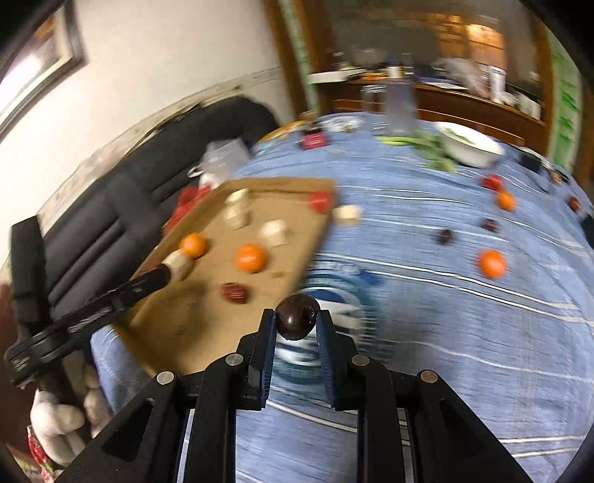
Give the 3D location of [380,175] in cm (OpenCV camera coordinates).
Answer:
(14.5, -13.4, 34.4)

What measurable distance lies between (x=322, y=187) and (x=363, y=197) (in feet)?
0.209

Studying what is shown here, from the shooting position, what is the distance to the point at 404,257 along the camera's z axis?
0.759 ft

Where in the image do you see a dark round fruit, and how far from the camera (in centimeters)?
(297, 321), 11.4 centimeters

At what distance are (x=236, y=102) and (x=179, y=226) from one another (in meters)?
1.149

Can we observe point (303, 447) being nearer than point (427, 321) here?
Yes

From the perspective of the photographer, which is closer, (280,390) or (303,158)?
(280,390)

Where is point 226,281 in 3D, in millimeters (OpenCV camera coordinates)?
(-79, 30, 260)

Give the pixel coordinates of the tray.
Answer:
[193, 319]

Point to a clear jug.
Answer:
(400, 108)

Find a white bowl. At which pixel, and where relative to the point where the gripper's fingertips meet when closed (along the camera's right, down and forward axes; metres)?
(468,147), offset (0.312, -0.231, 0.153)

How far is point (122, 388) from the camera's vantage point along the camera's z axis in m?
0.175

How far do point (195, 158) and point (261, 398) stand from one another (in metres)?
1.195

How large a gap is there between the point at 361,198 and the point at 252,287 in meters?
0.198

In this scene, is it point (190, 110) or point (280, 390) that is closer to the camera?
point (280, 390)

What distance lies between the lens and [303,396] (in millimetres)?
161

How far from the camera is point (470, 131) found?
329 millimetres

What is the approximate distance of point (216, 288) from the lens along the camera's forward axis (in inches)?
10.05

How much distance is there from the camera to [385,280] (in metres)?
0.219

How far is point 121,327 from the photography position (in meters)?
0.219

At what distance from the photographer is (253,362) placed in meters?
0.077
